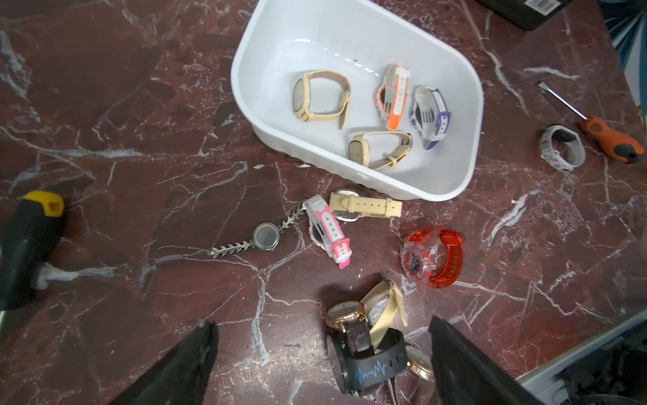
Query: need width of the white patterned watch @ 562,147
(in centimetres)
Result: 7.4
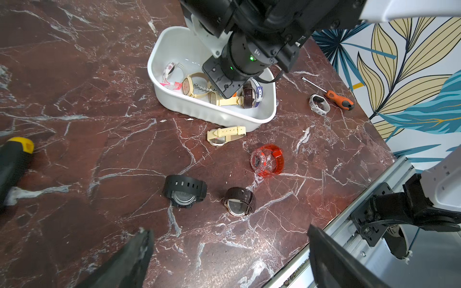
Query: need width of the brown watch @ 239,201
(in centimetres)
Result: 5.2
